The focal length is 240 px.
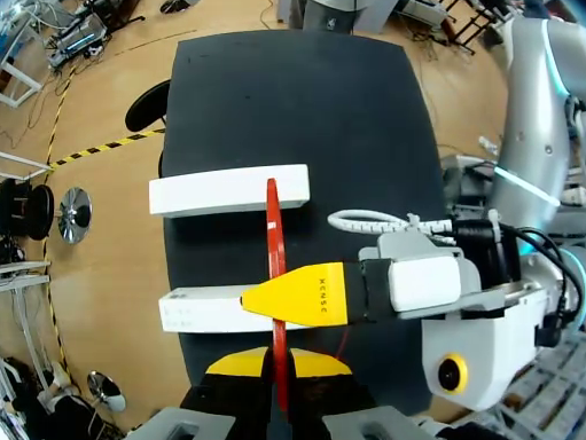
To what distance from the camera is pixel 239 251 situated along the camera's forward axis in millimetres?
491

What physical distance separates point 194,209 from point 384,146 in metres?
0.449

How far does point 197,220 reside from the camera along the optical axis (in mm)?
486

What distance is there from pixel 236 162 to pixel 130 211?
3.521 feet

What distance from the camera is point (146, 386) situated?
1.106 m

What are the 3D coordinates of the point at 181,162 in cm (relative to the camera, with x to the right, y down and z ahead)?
(-24.4, -13.4, 49.1)

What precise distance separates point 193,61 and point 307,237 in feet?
1.817

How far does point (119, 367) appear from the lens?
3.590 ft

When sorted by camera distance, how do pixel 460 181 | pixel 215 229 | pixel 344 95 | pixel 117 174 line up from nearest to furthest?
pixel 215 229 → pixel 344 95 → pixel 460 181 → pixel 117 174

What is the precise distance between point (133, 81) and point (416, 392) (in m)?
2.230

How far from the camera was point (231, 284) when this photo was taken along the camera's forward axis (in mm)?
483

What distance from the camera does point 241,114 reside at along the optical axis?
513 millimetres

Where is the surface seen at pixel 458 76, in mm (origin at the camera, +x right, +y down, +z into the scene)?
(1525, -1383, 1564)

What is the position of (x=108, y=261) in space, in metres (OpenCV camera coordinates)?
(-1.122, 0.224, 1.151)

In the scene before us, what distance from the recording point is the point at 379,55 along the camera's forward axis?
570mm

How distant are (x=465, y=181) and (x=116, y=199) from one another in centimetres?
198.6

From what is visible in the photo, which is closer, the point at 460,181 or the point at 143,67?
the point at 460,181

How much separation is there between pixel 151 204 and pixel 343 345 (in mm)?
500

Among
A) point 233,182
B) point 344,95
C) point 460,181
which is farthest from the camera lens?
point 460,181

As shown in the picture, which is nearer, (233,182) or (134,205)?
(233,182)

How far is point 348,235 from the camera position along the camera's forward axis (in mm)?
518

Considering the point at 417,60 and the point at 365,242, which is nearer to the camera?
the point at 365,242

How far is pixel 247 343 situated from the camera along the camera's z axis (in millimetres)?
475
